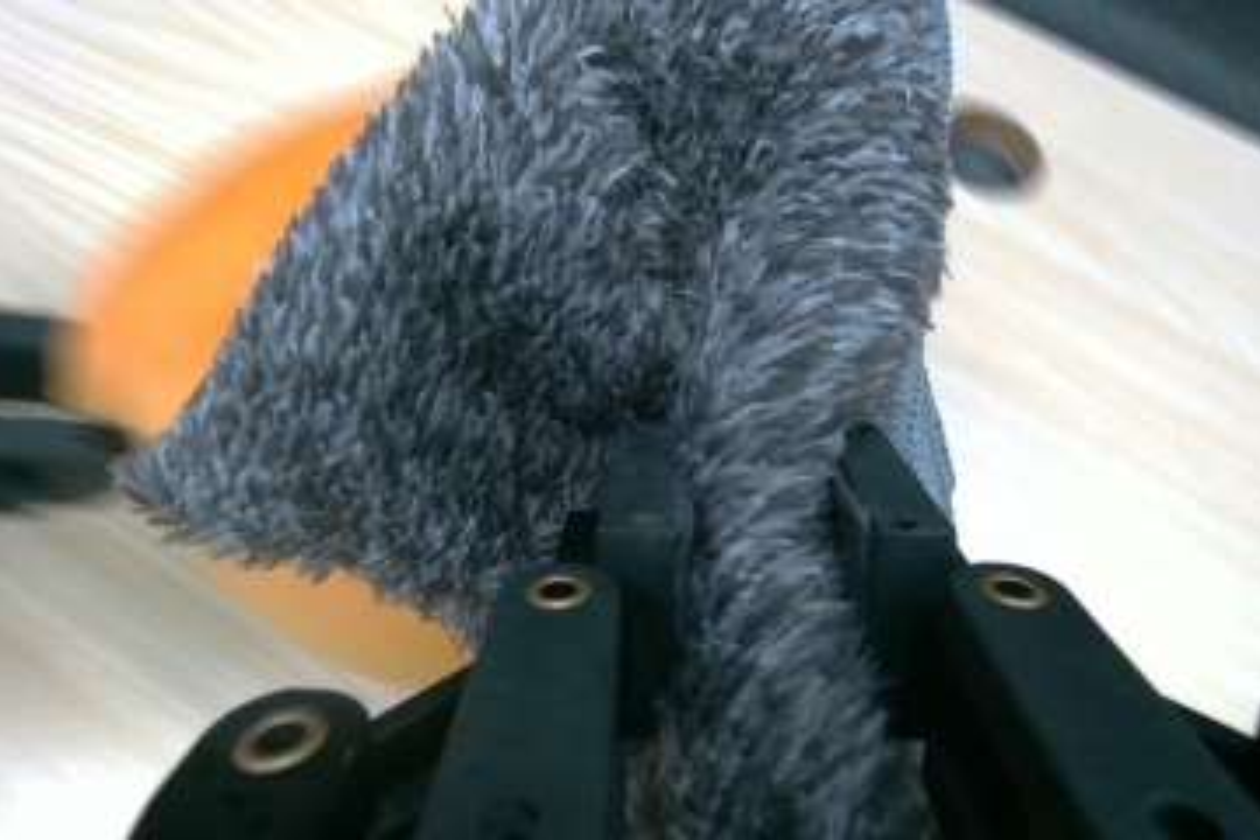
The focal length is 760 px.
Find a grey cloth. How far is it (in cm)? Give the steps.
Pixel: (638, 278)
Edges: (197, 392), (886, 423)
Apparent size = √((886 − 197)² + (423 − 392)²) = 690 px
True size ≈ 8.8 cm
Depth = focal length × true size ÷ apparent size = 760 × 8.8 ÷ 690 = 9.7 cm
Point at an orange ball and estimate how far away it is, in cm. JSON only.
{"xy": [162, 299], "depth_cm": 14.7}
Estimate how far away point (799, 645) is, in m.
0.078
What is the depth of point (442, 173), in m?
0.091
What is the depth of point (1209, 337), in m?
0.283
